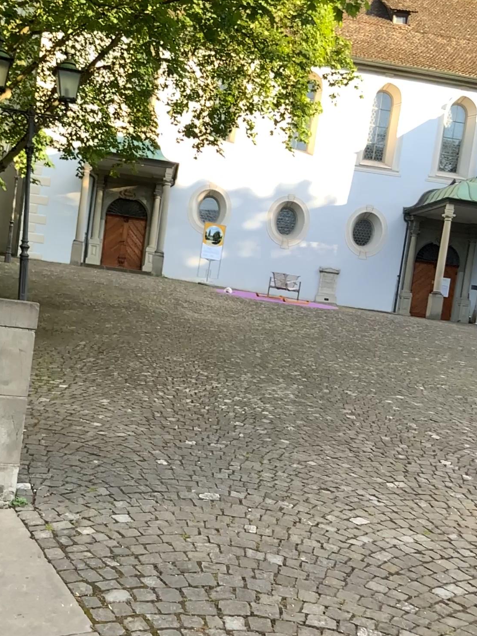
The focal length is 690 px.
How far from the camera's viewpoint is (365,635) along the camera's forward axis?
2277 millimetres

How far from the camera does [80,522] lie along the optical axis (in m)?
2.92

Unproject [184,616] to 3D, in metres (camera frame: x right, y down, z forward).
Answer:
(-0.17, 0.96, 2.20)

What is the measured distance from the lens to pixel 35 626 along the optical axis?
6.53ft

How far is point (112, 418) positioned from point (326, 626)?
111 inches

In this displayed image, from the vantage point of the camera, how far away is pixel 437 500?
405 cm

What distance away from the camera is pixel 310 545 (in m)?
3.04

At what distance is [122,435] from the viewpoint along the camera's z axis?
4.49 meters

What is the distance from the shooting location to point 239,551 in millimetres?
2843

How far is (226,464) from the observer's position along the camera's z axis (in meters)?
4.18

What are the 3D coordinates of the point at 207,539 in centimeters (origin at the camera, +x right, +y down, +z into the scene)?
(-13, 94, 294)

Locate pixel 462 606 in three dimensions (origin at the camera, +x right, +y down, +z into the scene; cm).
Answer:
(85, 110, 264)

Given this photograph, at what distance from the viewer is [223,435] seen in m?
4.87
